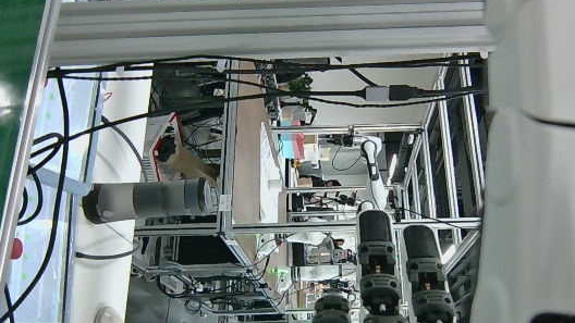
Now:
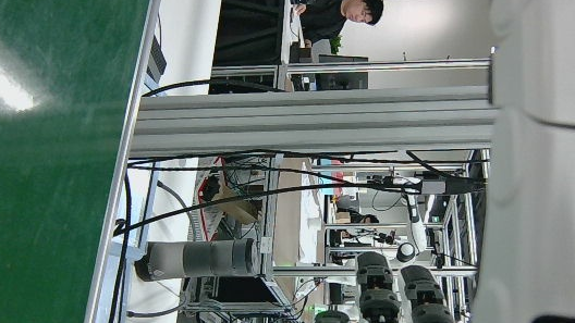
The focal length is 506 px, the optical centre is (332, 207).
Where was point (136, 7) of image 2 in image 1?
out of view
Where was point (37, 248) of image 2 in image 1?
out of view
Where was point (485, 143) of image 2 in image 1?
[432, 47]
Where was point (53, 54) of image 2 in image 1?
out of view
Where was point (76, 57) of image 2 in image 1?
out of view
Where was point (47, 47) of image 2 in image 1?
out of view
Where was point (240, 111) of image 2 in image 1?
[179, 15]
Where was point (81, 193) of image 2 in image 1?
out of view
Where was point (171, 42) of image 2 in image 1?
out of view
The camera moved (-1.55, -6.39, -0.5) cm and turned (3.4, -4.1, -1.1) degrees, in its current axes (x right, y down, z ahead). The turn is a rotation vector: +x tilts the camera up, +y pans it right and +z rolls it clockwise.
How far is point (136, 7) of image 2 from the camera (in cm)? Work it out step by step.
Match in image 1: out of view, so can't triangulate
Estimated depth ≈ 37.6 cm
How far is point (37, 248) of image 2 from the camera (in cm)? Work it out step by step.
Match in image 1: out of view, so can't triangulate
Estimated depth ≈ 26.4 cm
